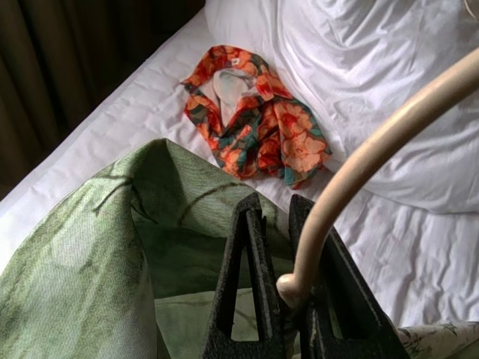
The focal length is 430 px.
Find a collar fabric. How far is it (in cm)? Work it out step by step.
Location: (257, 124)
Edges: (214, 155), (286, 89)
Span in the image = sqrt((286 - 214)**2 + (155 - 89)**2) = 98 px
Actual span ~ 22.7 cm
Depth = focal length * actual span / span in the image = 430 * 22.7 / 98 = 99.6 cm
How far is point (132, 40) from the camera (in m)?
1.900
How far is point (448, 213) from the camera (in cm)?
96.0
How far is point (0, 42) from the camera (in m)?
1.432
